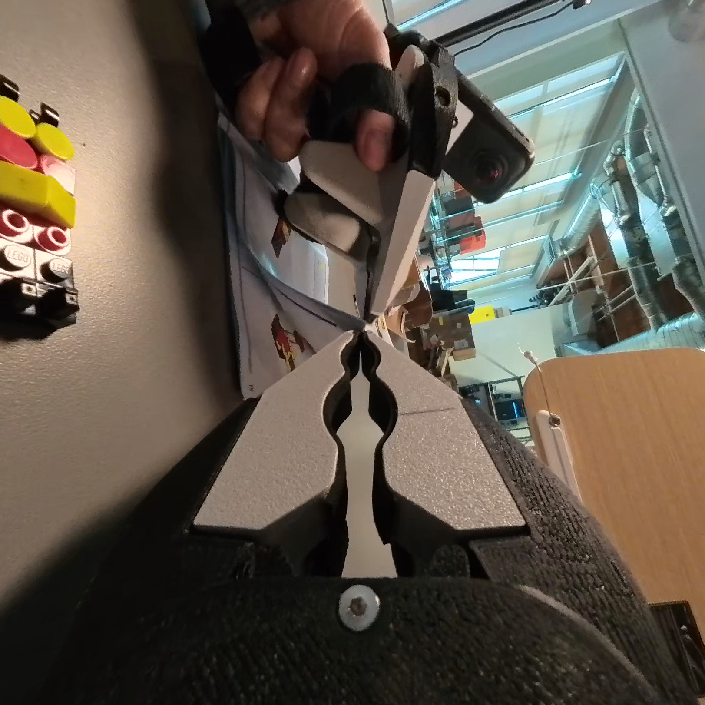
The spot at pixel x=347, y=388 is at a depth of 10.7 centimetres.
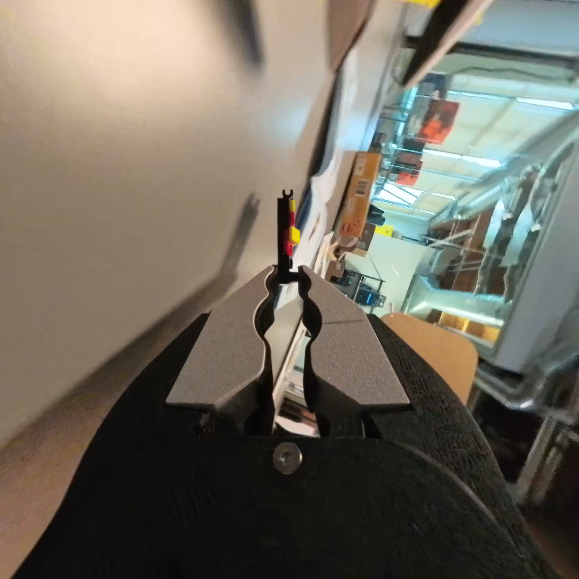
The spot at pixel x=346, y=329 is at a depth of 8.9 centimetres.
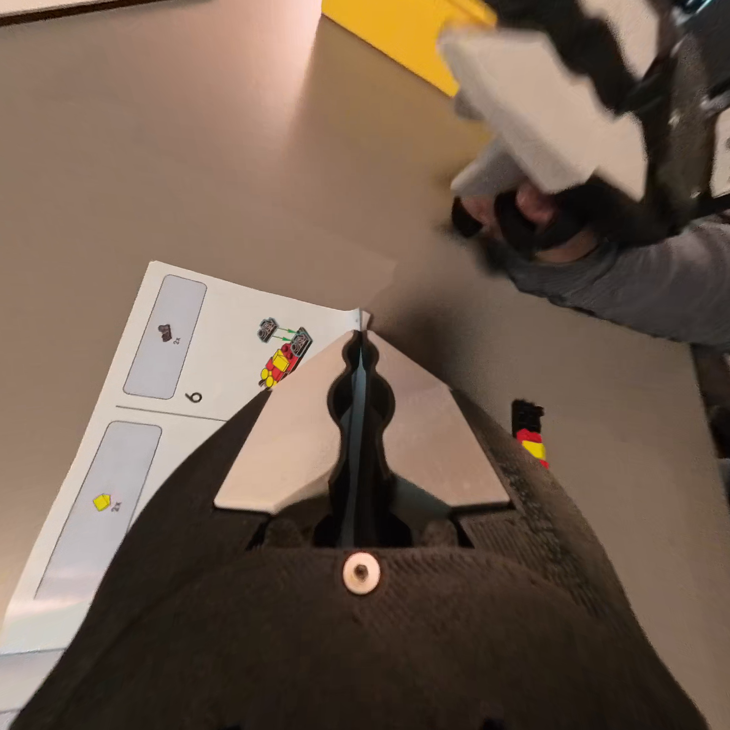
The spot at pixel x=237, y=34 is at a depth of 20.4 centimetres.
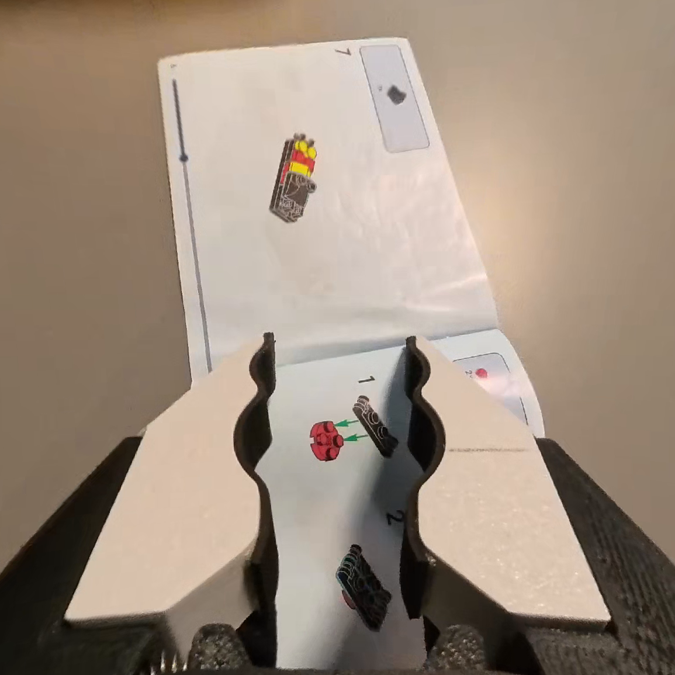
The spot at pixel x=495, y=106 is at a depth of 20.0 centimetres.
